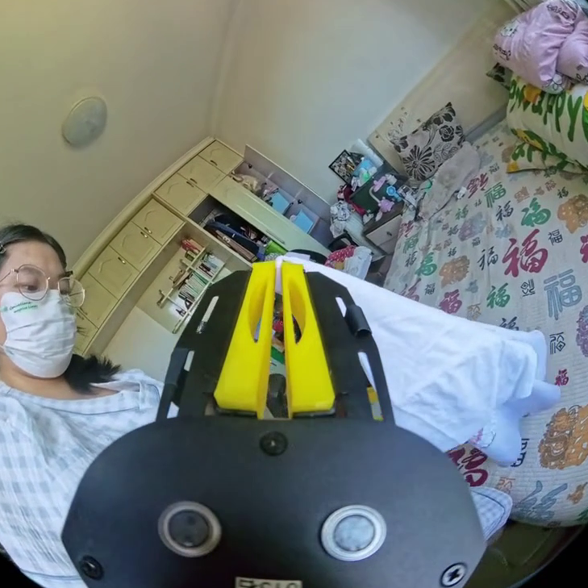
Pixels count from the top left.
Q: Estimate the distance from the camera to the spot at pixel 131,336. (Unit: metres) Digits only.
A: 2.43
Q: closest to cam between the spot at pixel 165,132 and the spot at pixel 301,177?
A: spot at pixel 165,132
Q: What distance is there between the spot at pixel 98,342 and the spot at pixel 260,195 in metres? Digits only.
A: 2.82
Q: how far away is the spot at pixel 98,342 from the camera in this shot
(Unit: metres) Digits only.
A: 1.95
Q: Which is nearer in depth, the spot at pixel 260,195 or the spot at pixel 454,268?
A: spot at pixel 454,268
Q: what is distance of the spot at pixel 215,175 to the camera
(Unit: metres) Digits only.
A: 2.58
